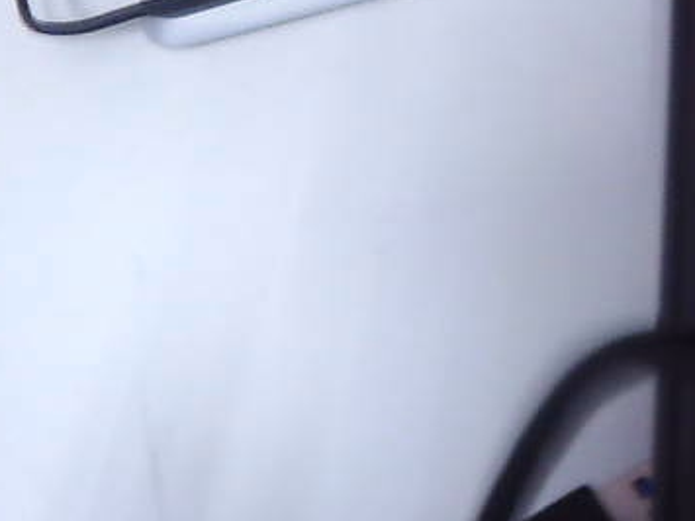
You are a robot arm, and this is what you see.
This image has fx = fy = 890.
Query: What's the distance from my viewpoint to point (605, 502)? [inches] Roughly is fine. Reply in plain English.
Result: 5in.
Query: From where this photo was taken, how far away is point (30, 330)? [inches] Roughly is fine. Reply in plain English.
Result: 9in, roughly.
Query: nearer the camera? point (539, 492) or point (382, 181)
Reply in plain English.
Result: I'd say point (539, 492).
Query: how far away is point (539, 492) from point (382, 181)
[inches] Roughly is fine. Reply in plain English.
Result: 3in
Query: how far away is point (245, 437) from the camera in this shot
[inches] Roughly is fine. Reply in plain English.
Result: I'd estimate 7in.
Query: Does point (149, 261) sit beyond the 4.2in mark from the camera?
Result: Yes
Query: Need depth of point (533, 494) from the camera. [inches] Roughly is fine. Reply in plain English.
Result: It's 5in away.
